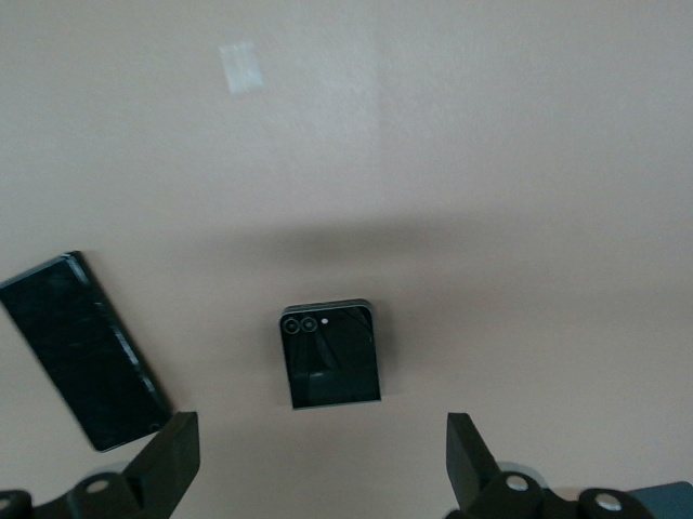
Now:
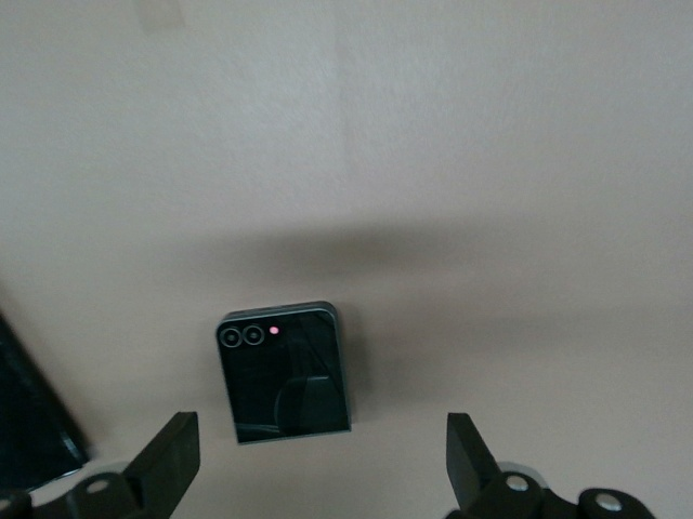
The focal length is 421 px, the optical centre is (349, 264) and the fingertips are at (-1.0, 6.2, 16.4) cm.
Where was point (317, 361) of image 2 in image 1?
[357, 345]
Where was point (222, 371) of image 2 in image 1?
[283, 351]
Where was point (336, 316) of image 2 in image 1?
[372, 310]
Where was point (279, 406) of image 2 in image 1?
[326, 380]
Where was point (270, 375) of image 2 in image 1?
[320, 356]
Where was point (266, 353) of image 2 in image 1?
[318, 338]
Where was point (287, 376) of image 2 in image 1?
[333, 356]
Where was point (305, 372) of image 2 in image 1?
[348, 353]
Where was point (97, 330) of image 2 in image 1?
[183, 316]
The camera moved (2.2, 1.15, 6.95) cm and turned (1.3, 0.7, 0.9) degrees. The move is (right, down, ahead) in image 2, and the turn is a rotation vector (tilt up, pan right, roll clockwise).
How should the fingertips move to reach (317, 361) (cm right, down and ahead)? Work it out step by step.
Match in image 1: (357, 345)
Lens distortion: small
Without the rotation = (357, 345) rotated by (-1.3, -0.7, -0.9) degrees = (353, 355)
Parallax in x = 353 - 317 = 36 px
Pixels from centre = 353 - 349 = 4 px
Depth = (focal length × move right - pixels from centre × move ahead) / parallax = (421 × 2.2 - 4 × 6.95) / 36 = (926.2 - 27.8) / 36 = 898.4 / 36 = 25.0 cm
Right of the camera = (x - centre x) × depth / focal length = (317 - 349) × 25.0 / 421 = -1.9 cm
Down from the camera = (y - centre y) × depth / focal length = (361 - 264) × 25.0 / 421 = 5.8 cm
Offset = (right, down, depth) - fingertips = (-1.9, 5.8, 25.0) - (-1.0, 6.2, 16.4) = (-0.9, -0.4, 8.6) cm
Would closing now pinch that exact spot? no
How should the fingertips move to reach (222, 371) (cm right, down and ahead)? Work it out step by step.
Match in image 1: (283, 351)
Lens distortion: small
Without the rotation = (283, 351) rotated by (-1.3, -0.7, -0.9) degrees = (279, 362)
Parallax in x = 279 - 222 = 57 px
Pixels from centre = 279 - 349 = -70 px
Depth = (focal length × move right - pixels from centre × move ahead) / parallax = (421 × 2.2 - (-70) × 6.95) / 57 = (926.2 - (-486.5)) / 57 = 1412.7 / 57 = 24.8 cm
Right of the camera = (x - centre x) × depth / focal length = (222 - 349) × 24.8 / 421 = -7.5 cm
Down from the camera = (y - centre y) × depth / focal length = (371 - 264) × 24.8 / 421 = 6.3 cm
Offset = (right, down, depth) - fingertips = (-7.5, 6.3, 24.8) - (-1.0, 6.2, 16.4) = (-6.5, 0.1, 8.4) cm
Would closing now pinch that exact spot? no
